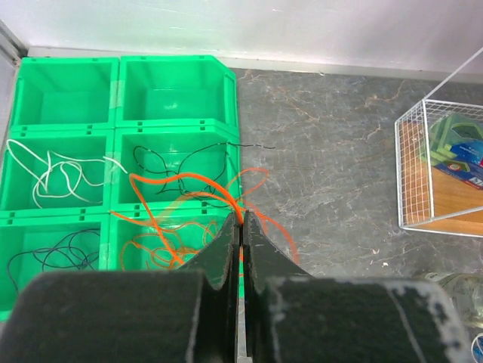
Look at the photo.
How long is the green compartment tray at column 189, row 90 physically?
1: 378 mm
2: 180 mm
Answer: 2
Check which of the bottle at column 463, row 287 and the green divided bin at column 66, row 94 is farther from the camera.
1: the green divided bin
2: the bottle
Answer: 1
